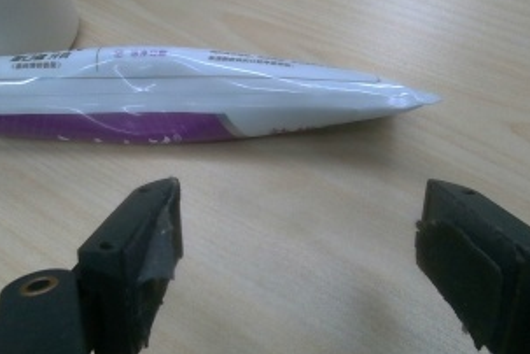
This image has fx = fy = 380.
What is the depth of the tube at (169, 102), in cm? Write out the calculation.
Real size ≈ 3.6 cm
Edge pixels: (169, 48), (169, 142)
Size in the image = 142 − 48 = 94 px
Depth = focal length × real size ÷ size in the image = 380 × 3.6 ÷ 94 = 14.6 cm
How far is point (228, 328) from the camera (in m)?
0.12
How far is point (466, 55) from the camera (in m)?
0.18
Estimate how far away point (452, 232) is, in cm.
8.2
